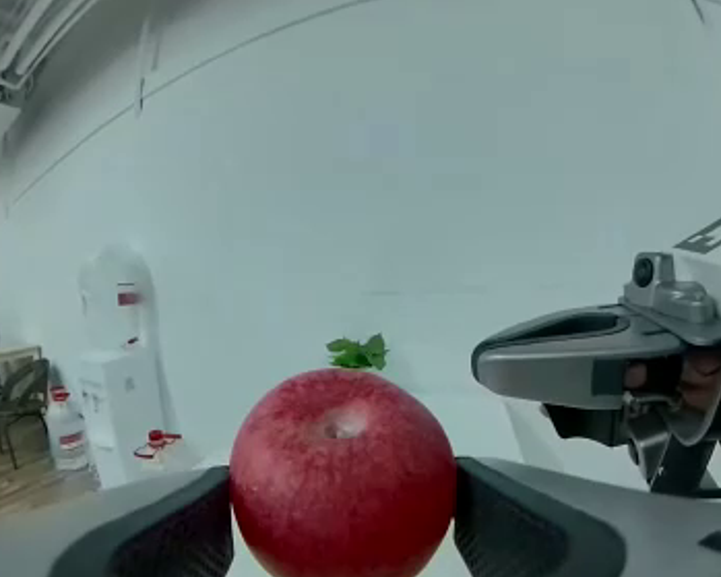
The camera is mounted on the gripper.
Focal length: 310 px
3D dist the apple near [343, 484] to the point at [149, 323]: 163.7 cm
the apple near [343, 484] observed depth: 6.1 cm
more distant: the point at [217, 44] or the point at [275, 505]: the point at [217, 44]
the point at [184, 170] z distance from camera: 125.4 cm
